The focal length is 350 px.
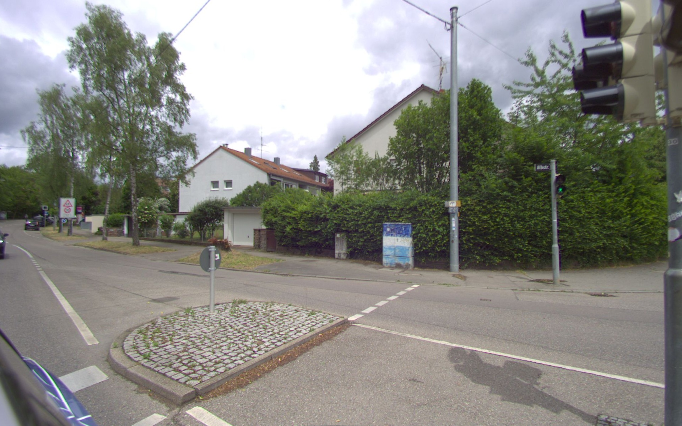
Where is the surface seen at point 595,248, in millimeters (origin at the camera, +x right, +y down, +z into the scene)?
(8766, 1193, 11952)

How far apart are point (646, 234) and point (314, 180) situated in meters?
43.1

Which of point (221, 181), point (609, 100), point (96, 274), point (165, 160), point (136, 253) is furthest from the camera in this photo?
point (221, 181)

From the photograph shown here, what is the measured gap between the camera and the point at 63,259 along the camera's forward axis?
16822 millimetres

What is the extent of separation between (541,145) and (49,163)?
1664 inches

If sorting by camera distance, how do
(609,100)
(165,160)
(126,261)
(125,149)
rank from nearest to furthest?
(609,100), (126,261), (125,149), (165,160)

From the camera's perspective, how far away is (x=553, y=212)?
11.9m

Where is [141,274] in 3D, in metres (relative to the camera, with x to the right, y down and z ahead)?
(-6.34, 2.00, 11.59)

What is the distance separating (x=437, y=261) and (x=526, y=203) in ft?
11.7

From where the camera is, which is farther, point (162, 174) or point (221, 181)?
point (221, 181)

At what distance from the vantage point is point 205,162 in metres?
41.4

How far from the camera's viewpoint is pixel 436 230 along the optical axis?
507 inches

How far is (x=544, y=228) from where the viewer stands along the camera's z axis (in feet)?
39.0

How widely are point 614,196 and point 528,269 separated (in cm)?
380

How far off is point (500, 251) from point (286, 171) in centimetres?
3998

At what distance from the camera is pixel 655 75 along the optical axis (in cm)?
226

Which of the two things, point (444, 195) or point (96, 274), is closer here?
point (96, 274)

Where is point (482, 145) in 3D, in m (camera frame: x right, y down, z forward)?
(5.51, -2.42, 13.31)

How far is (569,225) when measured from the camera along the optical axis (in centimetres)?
1179

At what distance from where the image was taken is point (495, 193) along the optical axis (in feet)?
40.0

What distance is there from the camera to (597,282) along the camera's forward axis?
1038 cm

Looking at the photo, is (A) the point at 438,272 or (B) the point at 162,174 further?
(B) the point at 162,174

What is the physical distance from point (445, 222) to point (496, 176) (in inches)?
96.2
